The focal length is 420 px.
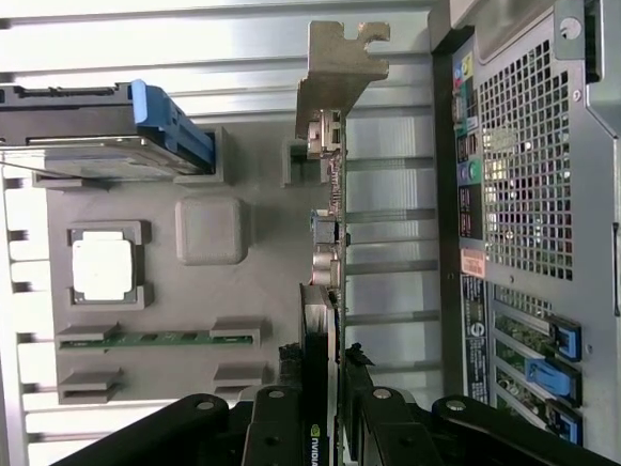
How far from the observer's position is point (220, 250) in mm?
176

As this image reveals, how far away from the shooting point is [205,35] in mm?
316

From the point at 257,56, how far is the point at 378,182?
13.3 cm

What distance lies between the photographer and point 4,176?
0.315m

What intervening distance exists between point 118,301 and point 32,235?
0.090 meters

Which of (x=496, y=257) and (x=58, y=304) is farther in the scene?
(x=58, y=304)

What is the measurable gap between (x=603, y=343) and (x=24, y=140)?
24.4 centimetres

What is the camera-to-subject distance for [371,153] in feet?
1.062

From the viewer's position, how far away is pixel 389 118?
12.70 inches

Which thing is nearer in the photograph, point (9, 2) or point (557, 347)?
point (557, 347)

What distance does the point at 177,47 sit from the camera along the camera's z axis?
1.036 feet

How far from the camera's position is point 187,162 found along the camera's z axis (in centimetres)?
22.9

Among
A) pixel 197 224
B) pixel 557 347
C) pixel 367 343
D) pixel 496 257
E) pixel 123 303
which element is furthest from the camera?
pixel 367 343

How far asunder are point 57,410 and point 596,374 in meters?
0.360

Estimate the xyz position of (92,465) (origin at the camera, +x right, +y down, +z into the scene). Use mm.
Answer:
(-40, 42, 75)

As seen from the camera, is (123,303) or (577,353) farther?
(123,303)

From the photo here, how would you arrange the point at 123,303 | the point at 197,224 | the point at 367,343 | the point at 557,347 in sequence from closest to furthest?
the point at 197,224 → the point at 557,347 → the point at 123,303 → the point at 367,343

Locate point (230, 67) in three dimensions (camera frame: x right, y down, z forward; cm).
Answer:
(-6.1, -12.6, 31.8)

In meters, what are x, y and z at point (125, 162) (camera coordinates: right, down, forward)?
(-0.097, -0.037, 0.218)

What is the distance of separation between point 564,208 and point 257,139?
0.683 feet

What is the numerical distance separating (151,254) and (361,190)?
0.547 feet

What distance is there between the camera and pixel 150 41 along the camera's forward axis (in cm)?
31.5

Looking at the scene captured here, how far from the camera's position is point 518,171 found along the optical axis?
22.9cm
